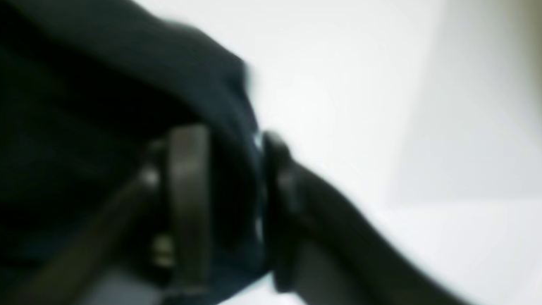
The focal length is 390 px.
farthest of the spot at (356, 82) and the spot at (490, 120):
spot at (490, 120)
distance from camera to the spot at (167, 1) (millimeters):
210
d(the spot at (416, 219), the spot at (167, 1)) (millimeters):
201
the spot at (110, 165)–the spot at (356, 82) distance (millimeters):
158
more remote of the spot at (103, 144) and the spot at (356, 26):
spot at (356, 26)
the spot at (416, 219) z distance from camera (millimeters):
259
